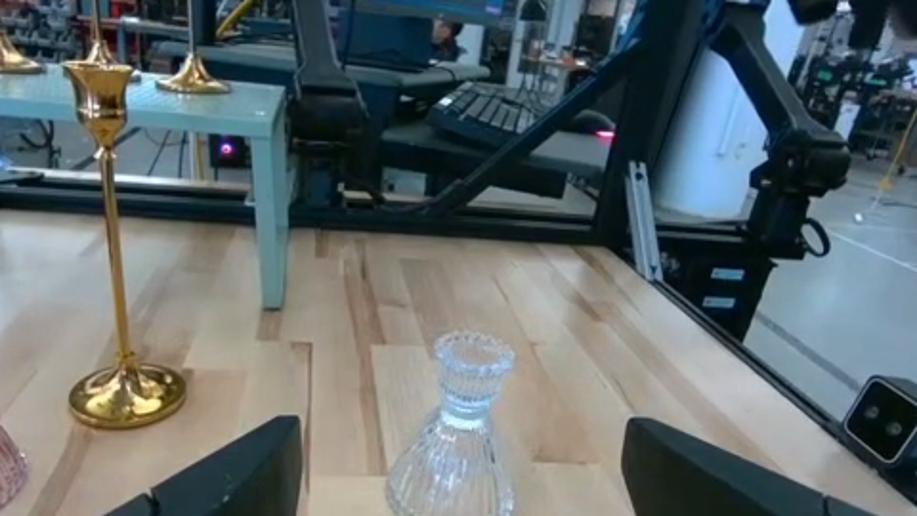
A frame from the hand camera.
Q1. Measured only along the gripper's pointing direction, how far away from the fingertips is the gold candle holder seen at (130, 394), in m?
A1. 0.227 m

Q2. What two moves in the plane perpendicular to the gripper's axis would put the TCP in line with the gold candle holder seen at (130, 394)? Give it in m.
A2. 0.173 m to the left; 0.100 m down

